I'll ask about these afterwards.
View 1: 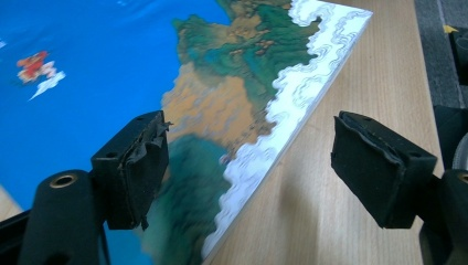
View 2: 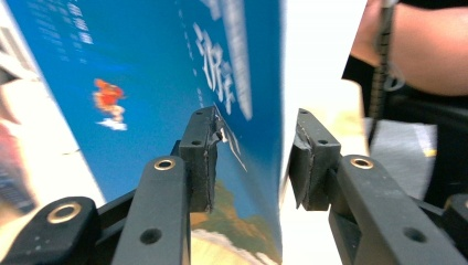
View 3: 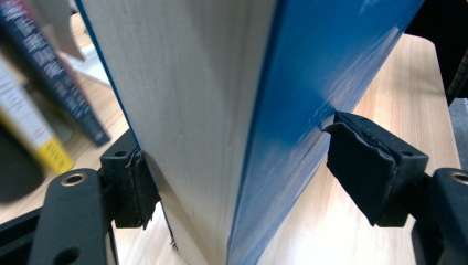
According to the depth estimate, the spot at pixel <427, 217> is 0.06 metres from the camera.
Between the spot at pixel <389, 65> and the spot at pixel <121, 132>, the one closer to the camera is the spot at pixel <121, 132>.
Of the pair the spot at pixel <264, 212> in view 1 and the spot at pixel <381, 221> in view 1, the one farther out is the spot at pixel <264, 212> in view 1.
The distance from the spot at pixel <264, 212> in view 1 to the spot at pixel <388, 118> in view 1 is 0.10 metres.
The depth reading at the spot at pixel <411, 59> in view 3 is 0.36 metres.
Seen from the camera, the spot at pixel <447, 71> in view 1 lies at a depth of 1.07 metres.
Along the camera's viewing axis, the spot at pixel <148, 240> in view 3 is 0.17 metres out.
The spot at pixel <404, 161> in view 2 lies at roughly 1.36 metres from the camera.
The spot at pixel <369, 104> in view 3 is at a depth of 0.29 metres.
